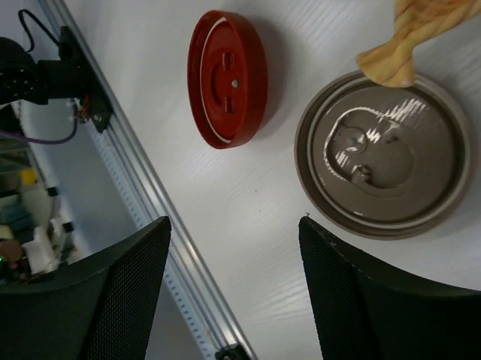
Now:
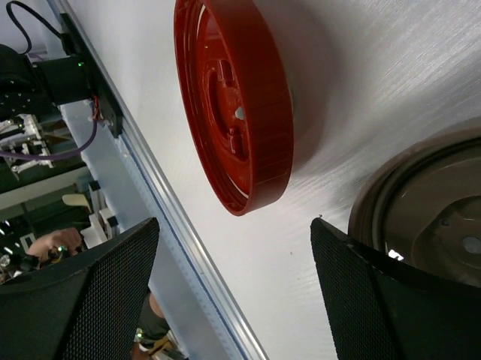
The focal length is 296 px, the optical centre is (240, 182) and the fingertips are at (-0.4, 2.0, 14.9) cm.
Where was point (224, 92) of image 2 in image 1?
[222, 74]
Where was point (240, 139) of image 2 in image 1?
[231, 102]
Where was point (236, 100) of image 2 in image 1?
[231, 77]
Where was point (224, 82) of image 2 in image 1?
[224, 67]
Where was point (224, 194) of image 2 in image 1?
[215, 143]
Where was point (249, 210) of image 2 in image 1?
[230, 146]
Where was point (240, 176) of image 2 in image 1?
[229, 127]
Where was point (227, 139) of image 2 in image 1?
[221, 104]
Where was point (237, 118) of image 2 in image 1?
[233, 87]
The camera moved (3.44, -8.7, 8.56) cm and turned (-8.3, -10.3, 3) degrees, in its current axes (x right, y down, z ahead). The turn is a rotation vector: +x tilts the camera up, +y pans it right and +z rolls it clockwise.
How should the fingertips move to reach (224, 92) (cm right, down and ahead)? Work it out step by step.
Same point in image 1: (222, 74)
Lens distortion: small
Corrected for the turn = (222, 74) rotated by (8.3, 10.3, -3) degrees = (269, 21)
Shift in y = 21 - 92 = -71 px
Pixels from centre = 21 - 182 = -161 px
Depth = (focal length · move down - pixels from centre · move ahead) / shift = (296 · (-8.7) - (-161) · 8.56) / (-71) = (-2575.2 - (-1378.16)) / (-71) = -1197.04 / (-71) = 16.9 cm
Right of the camera = (x - centre x) · depth / focal length = (224 - 240) · 16.9 / 296 = -0.9 cm
Down from the camera = (y - centre y) · depth / focal length = (92 - 182) · 16.9 / 296 = -5.1 cm
From the fingertips = (right, down, depth) - fingertips = (-0.9, -5.1, 16.9) - (-0.4, 2.0, 14.9) = (-0.5, -7.1, 2.0) cm
Between the fingers? no
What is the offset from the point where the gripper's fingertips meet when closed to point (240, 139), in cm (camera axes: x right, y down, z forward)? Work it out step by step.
Same point in image 1: (231, 102)
Lens distortion: small
Corrected for the turn = (231, 102) rotated by (8.3, 10.3, -3) degrees = (280, 52)
Shift in y = 52 - 139 = -87 px
Pixels from centre = 52 - 182 = -130 px
Depth = (focal length · move down - pixels from centre · move ahead) / shift = (296 · (-8.7) - (-130) · 8.56) / (-87) = (-2575.2 - (-1112.8)) / (-87) = -1462.4 / (-87) = 16.8 cm
Right of the camera = (x - centre x) · depth / focal length = (240 - 240) · 16.8 / 296 = 0.0 cm
Down from the camera = (y - centre y) · depth / focal length = (139 - 182) · 16.8 / 296 = -2.4 cm
From the fingertips = (right, down, depth) - fingertips = (0.0, -2.4, 16.8) - (-0.4, 2.0, 14.9) = (0.4, -4.4, 1.9) cm
Between the fingers? no
